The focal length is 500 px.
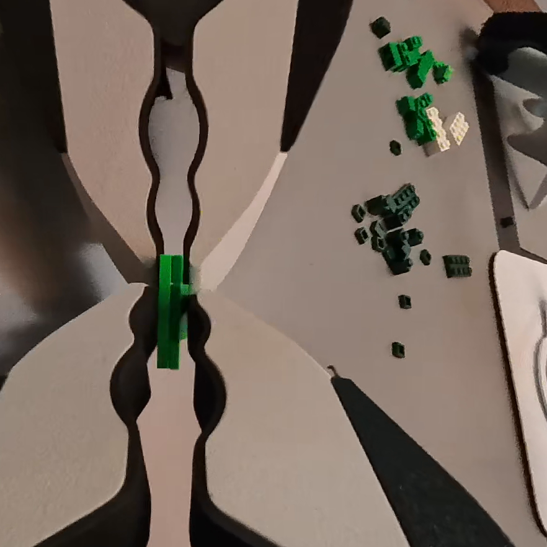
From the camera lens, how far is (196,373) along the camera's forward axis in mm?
99

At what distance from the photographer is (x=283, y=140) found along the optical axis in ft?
0.480

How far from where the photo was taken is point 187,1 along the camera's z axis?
0.503 feet

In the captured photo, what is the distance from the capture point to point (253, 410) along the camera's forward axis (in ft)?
0.282

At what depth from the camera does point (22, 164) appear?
0.533ft

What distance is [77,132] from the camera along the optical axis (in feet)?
0.443
